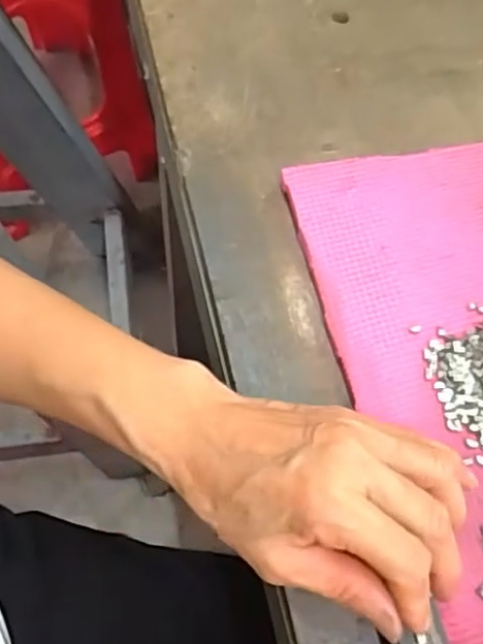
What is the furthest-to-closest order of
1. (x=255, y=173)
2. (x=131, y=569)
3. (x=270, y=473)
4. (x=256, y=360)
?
(x=131, y=569) → (x=255, y=173) → (x=256, y=360) → (x=270, y=473)

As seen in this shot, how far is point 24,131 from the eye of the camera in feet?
2.75

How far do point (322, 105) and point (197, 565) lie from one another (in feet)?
1.22

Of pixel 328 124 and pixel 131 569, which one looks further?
pixel 131 569

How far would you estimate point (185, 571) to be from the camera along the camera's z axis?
0.52 metres

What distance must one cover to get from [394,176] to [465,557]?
8.88 inches

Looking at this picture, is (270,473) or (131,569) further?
(131,569)

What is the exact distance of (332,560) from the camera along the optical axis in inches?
10.52

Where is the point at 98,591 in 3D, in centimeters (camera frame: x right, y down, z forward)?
(-10.5, 20.1, 48.3)

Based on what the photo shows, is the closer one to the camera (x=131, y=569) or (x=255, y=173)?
(x=255, y=173)

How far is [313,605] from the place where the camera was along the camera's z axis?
30.6 cm

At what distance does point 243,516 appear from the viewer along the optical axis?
0.26 meters

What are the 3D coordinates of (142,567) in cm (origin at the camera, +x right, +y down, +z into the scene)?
(-7.7, 19.4, 51.5)

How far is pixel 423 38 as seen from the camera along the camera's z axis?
1.572ft

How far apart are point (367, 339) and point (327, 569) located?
13.5 centimetres

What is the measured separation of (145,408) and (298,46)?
11.83 inches

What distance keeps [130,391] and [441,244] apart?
20.6 centimetres

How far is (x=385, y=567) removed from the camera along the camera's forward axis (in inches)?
9.78

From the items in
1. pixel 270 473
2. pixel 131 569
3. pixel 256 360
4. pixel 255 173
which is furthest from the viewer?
pixel 131 569

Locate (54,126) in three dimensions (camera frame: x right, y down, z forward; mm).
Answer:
(-229, -240, 826)

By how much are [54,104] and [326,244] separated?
21.24 inches

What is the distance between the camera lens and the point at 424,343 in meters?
0.36

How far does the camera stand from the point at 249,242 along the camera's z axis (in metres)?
0.39
